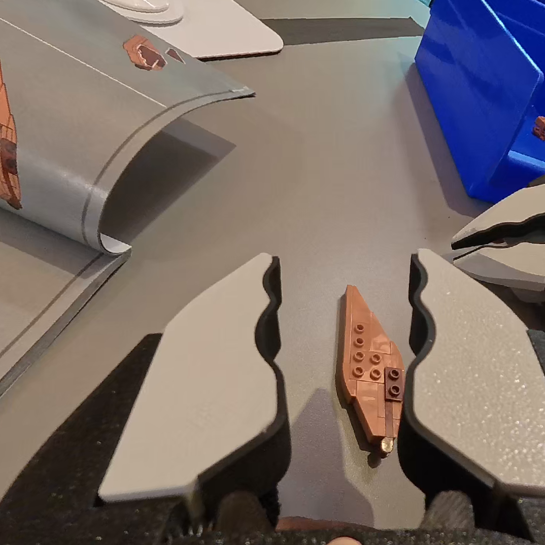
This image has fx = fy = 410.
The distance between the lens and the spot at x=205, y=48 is 34.7 cm.
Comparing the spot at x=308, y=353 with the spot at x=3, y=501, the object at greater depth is the spot at x=308, y=353.
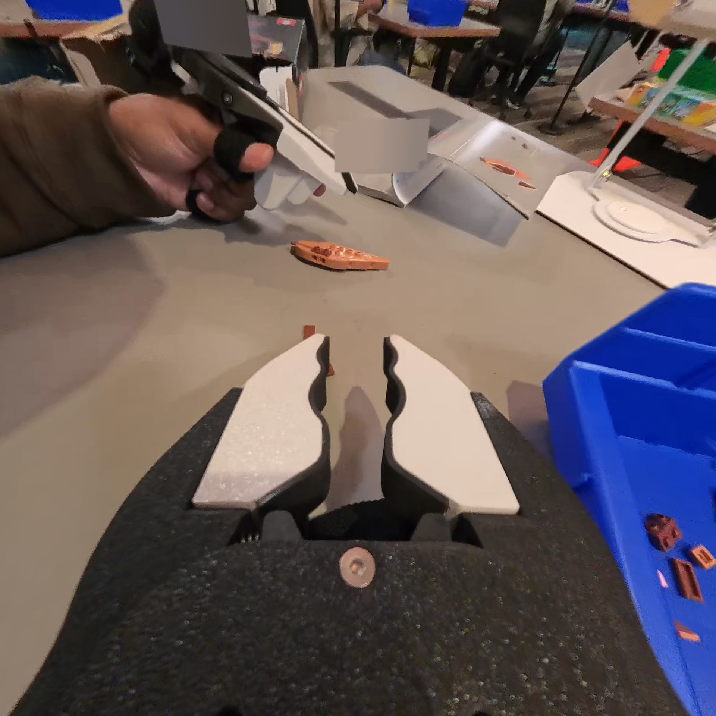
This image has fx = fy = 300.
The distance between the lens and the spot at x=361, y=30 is 172.0 cm.
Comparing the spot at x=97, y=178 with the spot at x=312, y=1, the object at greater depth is the spot at x=312, y=1.
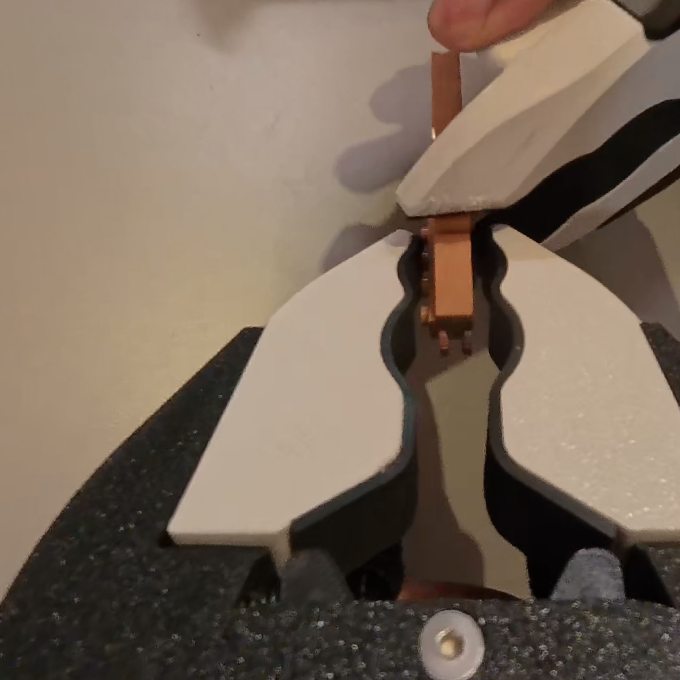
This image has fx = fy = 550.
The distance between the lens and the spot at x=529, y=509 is 7.0 cm.
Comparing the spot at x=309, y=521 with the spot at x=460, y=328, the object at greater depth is the spot at x=460, y=328.
